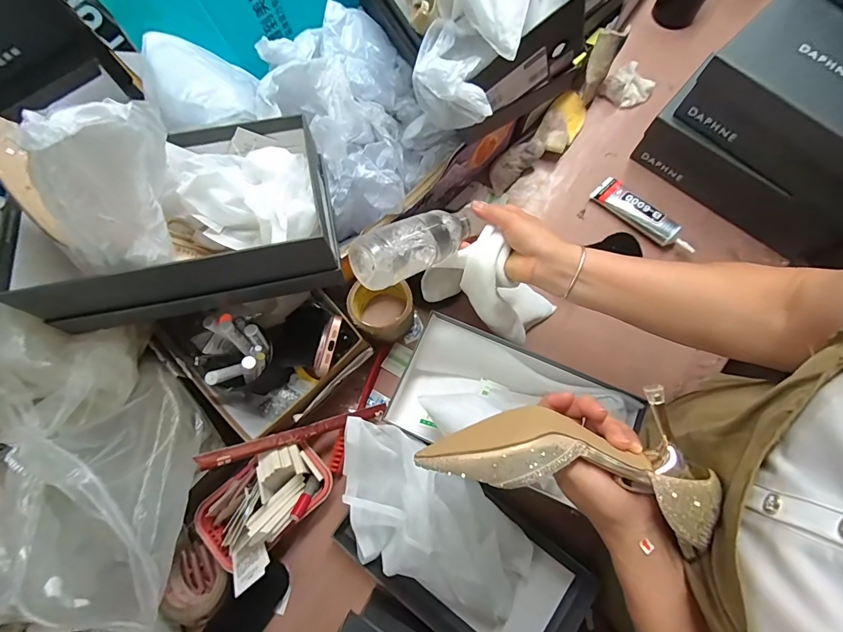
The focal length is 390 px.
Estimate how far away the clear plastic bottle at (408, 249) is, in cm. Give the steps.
Opposite edges: (352, 272), (472, 213)
Physical size ≈ 14.7 cm
Apparent size = sqrt((472 - 352)^2 + (272 - 213)^2) = 134 px
Depth = focal length * physical size / apparent size = 390 * 14.7 / 134 = 42.8 cm
